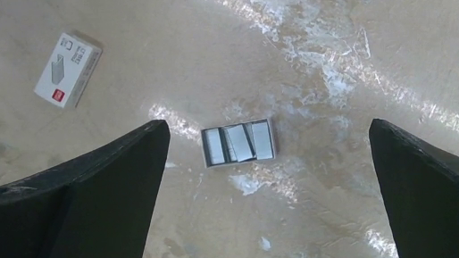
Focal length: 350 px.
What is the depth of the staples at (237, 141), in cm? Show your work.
Actual size ≈ 2.6 cm
Edge pixels: (232, 126), (243, 159)
Apparent size = sqrt((243 - 232)^2 + (159 - 126)^2) = 35 px
Depth = focal length * actual size / apparent size = 350 * 2.6 / 35 = 26.0 cm
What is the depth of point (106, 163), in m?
0.095
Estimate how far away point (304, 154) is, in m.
0.265
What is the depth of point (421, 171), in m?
0.099
